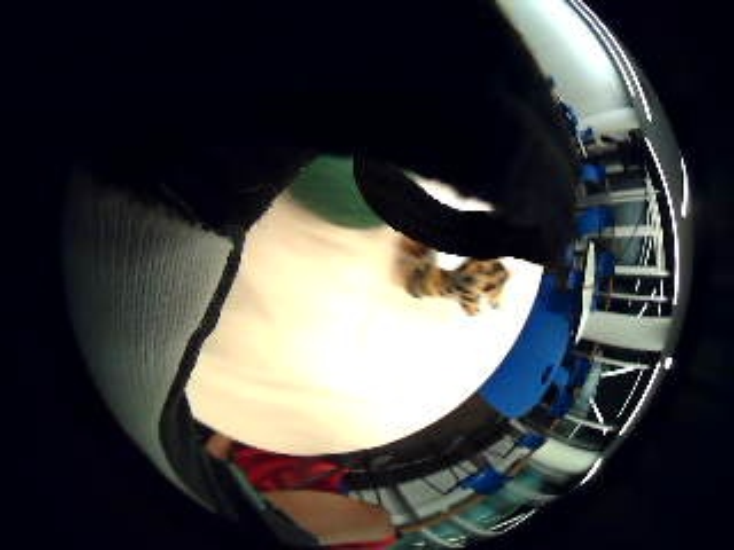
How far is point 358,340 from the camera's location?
195mm

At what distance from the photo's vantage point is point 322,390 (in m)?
0.184

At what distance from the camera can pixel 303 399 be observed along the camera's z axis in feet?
0.580

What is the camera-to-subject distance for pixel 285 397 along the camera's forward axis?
0.169 m
